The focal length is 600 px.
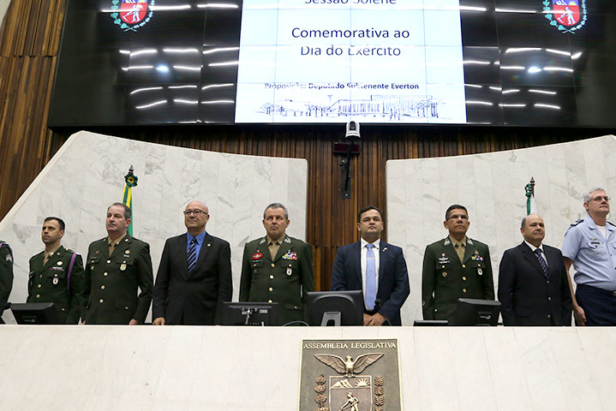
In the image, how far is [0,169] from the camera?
6033 millimetres

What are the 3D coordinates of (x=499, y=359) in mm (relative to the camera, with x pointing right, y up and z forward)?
(722, -579, 2220)

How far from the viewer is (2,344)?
2.44 meters

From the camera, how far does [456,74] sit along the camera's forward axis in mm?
5816

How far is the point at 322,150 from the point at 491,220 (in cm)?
176

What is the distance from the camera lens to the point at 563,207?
5157 millimetres

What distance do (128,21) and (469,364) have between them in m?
5.31

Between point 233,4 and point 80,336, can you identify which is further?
point 233,4

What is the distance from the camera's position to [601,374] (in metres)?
2.16

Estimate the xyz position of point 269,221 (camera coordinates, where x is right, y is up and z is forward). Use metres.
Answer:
(-0.21, -0.09, 3.32)

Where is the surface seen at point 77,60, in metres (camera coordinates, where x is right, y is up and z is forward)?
(-2.26, 1.43, 6.17)

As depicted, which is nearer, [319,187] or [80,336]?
[80,336]

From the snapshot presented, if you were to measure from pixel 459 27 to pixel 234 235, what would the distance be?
3.01 meters

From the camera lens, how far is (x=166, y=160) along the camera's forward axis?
555 centimetres

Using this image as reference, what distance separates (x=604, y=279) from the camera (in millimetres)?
3316

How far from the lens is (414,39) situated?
5.95 m

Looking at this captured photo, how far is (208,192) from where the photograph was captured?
555 centimetres

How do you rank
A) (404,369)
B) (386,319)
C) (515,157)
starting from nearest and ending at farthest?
1. (404,369)
2. (386,319)
3. (515,157)

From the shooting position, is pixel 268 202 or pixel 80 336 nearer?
pixel 80 336

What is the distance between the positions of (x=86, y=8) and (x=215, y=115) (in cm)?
186

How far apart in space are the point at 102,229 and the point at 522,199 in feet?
12.0

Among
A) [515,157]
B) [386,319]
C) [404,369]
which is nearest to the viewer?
[404,369]

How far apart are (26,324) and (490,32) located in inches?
198
